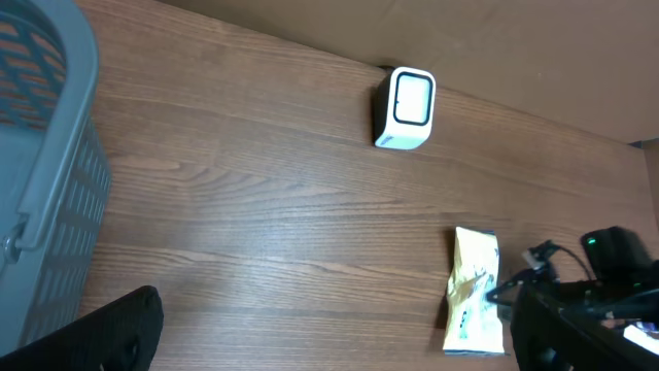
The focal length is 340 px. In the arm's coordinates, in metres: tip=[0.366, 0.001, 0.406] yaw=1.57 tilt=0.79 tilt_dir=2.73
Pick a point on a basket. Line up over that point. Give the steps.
Basket: at (54, 160)
Going straight down, the gripper lands at: (218, 277)
Error right in the picture ≈ -0.119 m
Error up in the picture ≈ 0.071 m
Picture right, in the arm's axes = (cos(yaw), sin(yaw)) = (cos(1.57), sin(1.57)) = (0.001, 1.000)
Picture up, in the arm's axes = (-sin(yaw), cos(yaw)) = (-1.000, 0.001)
Move = error right × picture right + error up × picture up = -0.119 × (0.001, 1.000) + 0.071 × (-1.000, 0.001) = (-0.071, -0.119) m
Goal = tip + move = (0.366, 0.001) + (-0.071, -0.119) = (0.295, -0.118) m
Length of the move = √((-0.071)² + (-0.119)²) = 0.139 m
Lined up before moving (within 0.02 m)? 0.139 ≥ 0.02, so no
